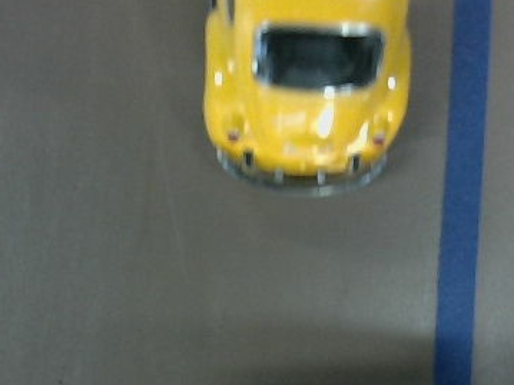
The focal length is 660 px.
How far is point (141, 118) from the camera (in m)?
0.174
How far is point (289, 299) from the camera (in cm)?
17.8
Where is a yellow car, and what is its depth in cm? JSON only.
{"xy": [308, 47], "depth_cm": 13.5}
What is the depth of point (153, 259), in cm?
17.5
